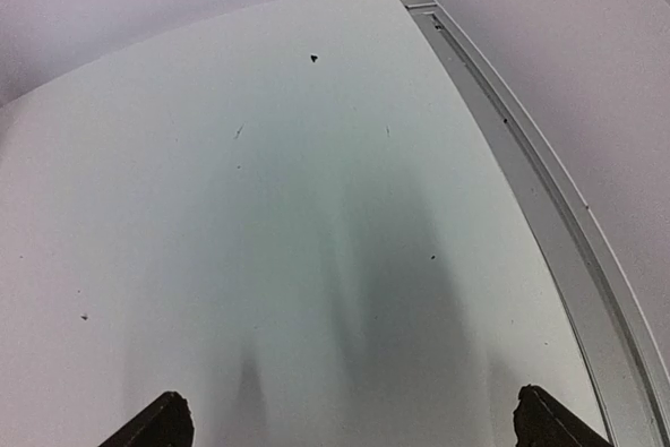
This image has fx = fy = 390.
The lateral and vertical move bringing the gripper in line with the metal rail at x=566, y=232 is 4.3in to the right and 0.2in up.
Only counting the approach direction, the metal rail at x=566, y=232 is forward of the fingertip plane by 3.7in.
